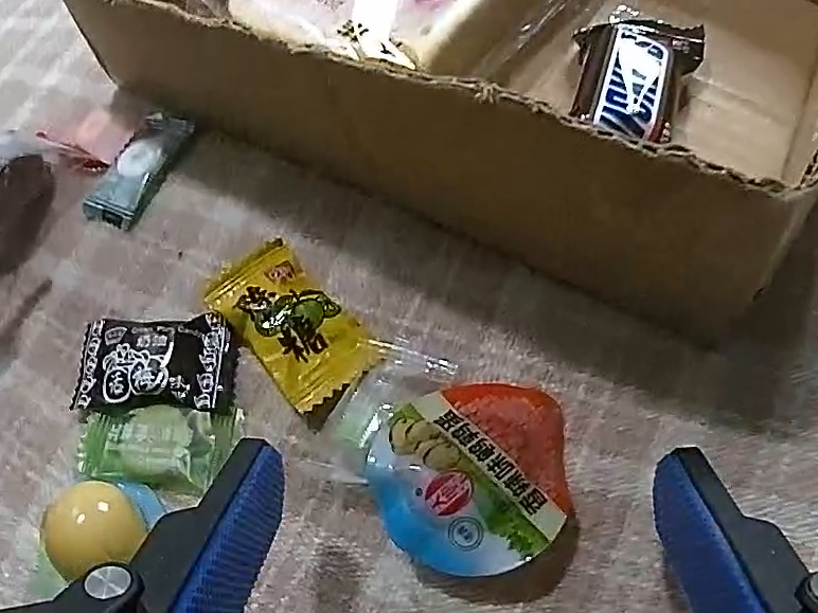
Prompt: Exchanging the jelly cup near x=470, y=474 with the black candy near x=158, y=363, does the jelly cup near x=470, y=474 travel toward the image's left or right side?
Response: left

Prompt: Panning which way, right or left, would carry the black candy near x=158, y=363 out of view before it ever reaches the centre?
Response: right

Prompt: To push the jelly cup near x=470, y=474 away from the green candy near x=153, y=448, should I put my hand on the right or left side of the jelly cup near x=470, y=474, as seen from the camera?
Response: left

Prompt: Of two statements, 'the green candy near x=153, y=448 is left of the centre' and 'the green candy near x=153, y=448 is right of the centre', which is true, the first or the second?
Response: the first

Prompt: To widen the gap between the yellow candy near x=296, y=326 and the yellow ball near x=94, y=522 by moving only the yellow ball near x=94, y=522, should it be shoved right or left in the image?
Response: left

